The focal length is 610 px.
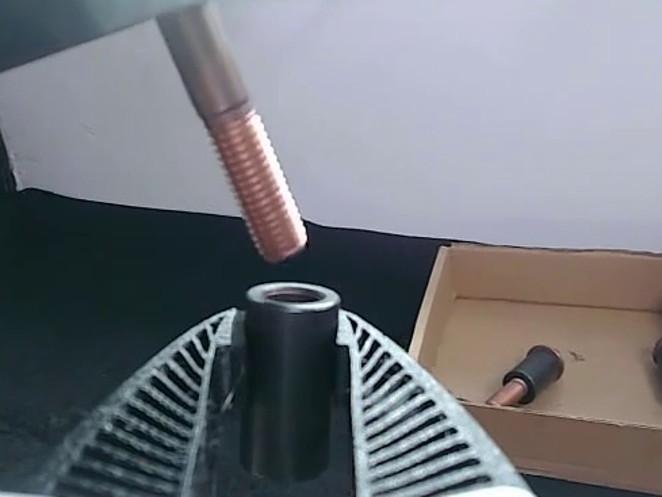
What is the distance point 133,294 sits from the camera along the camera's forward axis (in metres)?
0.48

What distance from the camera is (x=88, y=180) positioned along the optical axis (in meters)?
0.66

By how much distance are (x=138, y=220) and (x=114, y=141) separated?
8.6 centimetres

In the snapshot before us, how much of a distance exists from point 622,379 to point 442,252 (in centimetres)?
12.7

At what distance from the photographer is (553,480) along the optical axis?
289mm

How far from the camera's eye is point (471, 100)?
457 mm

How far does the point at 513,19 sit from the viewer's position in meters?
0.42

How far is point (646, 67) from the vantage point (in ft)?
1.32

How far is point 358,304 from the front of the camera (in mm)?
437

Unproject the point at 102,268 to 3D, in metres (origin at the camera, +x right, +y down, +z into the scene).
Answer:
(-0.198, 0.018, 0.525)

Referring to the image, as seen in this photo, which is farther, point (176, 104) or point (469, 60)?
point (176, 104)

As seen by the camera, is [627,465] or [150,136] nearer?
[627,465]

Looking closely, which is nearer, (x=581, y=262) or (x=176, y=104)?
(x=581, y=262)

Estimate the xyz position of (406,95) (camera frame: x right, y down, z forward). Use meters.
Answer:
(0.059, -0.118, 0.475)

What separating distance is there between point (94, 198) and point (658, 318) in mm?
553

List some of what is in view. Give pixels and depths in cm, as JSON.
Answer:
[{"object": "black sleeve", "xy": [290, 377], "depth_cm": 12.5}]

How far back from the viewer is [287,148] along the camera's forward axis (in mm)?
541

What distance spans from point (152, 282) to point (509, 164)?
11.56 inches
